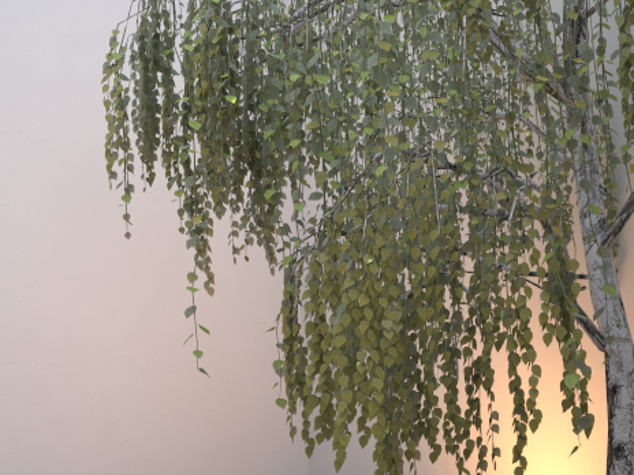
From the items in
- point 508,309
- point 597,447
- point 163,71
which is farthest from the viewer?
point 597,447

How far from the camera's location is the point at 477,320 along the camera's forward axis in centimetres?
220

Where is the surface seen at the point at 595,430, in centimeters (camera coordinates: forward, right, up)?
(370, 93, -64)

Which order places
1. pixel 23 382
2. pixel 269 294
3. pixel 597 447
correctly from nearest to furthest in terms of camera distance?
1. pixel 597 447
2. pixel 23 382
3. pixel 269 294

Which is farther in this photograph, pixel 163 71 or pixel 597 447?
pixel 597 447

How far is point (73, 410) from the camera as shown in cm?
462

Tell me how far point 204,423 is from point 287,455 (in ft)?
1.41

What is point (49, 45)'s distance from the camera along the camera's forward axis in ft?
15.6

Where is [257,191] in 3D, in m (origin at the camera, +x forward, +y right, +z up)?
(2.82, -0.14, 0.11)

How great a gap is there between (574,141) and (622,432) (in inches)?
44.6

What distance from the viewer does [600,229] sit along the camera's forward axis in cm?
294

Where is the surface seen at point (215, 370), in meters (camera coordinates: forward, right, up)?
(4.96, -0.40, -0.56)

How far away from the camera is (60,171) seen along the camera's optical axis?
4713mm

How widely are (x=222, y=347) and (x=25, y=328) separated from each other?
2.71ft

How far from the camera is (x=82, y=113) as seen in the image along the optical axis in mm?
4791

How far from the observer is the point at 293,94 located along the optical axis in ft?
7.98

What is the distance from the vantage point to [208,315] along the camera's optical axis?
4.98 m

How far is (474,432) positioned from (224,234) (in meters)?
1.50

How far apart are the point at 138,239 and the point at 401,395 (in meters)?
2.87

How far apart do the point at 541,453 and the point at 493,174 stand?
1.98m

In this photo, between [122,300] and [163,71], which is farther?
[122,300]

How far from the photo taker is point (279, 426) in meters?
5.09

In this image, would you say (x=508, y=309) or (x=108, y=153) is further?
(x=108, y=153)
